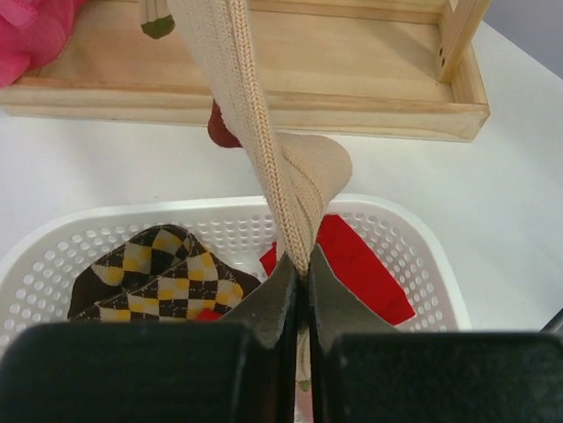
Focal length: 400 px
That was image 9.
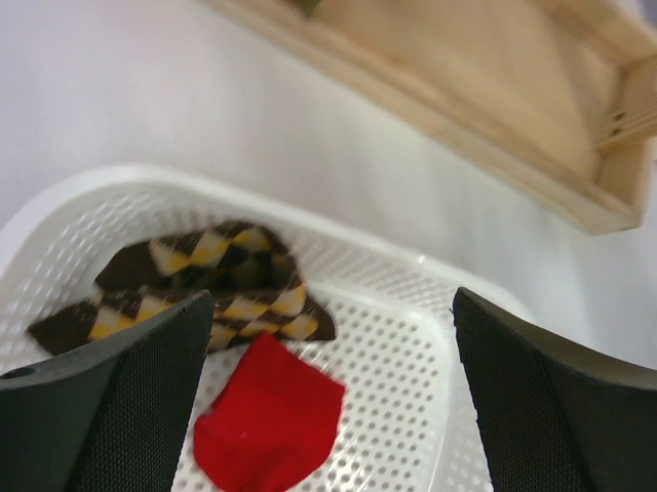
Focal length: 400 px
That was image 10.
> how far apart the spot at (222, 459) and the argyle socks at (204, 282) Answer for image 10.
about 0.124m
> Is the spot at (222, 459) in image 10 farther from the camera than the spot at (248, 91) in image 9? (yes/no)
yes
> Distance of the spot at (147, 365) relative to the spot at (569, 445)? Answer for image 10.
about 0.093m
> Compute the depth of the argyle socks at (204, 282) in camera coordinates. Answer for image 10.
about 0.284m
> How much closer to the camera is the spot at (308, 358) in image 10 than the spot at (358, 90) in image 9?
0.201m
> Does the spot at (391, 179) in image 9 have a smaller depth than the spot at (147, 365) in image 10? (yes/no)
no
